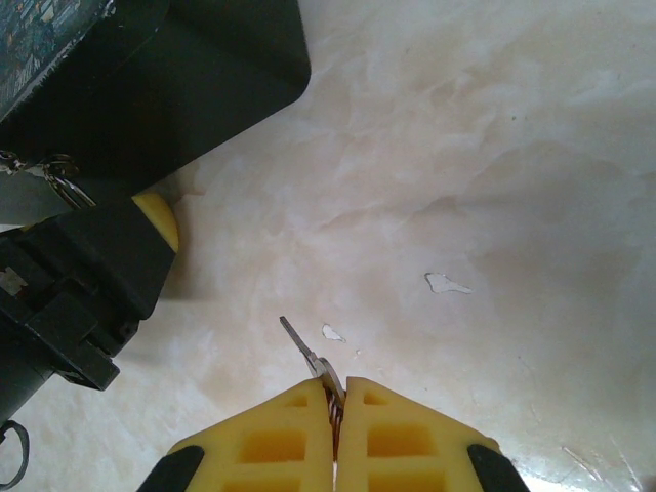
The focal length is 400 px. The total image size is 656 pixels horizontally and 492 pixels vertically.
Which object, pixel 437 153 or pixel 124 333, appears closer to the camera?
pixel 437 153

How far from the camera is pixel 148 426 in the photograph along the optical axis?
24.3cm

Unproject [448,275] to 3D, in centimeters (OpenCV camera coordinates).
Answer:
(4.2, 0.9, 14.1)

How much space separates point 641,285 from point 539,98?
6.2 centimetres

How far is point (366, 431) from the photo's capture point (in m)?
0.069

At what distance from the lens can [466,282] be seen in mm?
137

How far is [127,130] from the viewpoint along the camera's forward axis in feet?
0.575

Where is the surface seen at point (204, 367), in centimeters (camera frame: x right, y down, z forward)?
(-6.6, 6.2, 21.4)

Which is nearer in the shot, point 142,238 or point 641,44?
point 641,44

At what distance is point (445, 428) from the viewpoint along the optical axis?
69 mm

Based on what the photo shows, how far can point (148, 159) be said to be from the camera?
8.13 inches

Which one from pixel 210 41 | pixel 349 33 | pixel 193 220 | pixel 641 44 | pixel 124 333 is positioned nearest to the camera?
pixel 641 44

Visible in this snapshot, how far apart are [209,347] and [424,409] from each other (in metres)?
0.159

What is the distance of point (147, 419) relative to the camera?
244 mm

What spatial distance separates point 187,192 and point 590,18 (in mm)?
193

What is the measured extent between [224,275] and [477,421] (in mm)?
133

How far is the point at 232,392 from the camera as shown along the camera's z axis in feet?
0.661

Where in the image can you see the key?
(302, 350)
